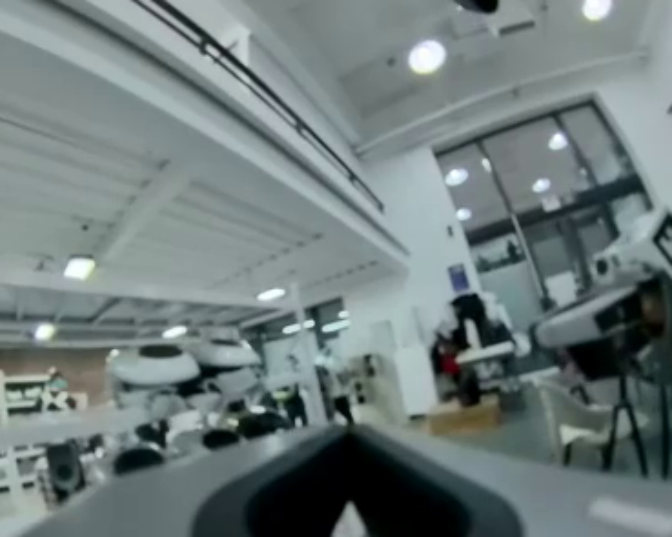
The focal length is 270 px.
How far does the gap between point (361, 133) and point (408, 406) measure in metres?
4.953

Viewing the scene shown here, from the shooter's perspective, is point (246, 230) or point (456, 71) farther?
point (456, 71)

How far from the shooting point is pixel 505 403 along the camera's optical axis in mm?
2909

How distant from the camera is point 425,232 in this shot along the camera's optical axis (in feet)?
15.113

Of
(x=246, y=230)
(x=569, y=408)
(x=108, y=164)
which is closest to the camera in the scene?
(x=569, y=408)

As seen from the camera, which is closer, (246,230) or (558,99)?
(246,230)

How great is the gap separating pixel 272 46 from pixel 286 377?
384.7 centimetres

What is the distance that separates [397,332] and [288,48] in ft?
14.779

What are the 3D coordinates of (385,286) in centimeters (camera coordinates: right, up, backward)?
(86.3, -31.6, -474.4)

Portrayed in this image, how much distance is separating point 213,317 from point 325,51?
14.037ft

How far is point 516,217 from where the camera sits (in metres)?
4.155

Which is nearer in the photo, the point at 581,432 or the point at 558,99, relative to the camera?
the point at 581,432

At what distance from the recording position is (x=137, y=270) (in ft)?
9.362

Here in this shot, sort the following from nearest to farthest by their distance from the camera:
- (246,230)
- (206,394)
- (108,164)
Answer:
(206,394) < (108,164) < (246,230)

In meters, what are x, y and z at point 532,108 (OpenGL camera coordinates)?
(3.476, 2.959, -3.939)

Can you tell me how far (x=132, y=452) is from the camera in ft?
2.439

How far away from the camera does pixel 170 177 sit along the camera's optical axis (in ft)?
5.310

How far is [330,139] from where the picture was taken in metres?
4.208

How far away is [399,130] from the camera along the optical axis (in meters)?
4.636

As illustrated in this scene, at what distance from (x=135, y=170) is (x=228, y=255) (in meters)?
1.716

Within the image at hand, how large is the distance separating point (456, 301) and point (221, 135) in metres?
3.826

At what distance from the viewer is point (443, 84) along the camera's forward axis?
4.419m

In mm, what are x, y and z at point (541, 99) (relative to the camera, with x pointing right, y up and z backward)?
(3651, 3146, -3846)
